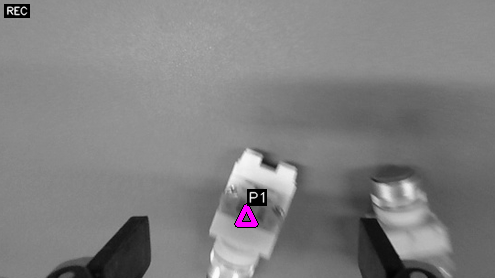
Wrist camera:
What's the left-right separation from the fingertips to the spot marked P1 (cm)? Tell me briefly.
Best guess: 0.7cm to the left.
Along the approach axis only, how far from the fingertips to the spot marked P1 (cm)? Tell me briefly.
3.6cm along the approach axis.
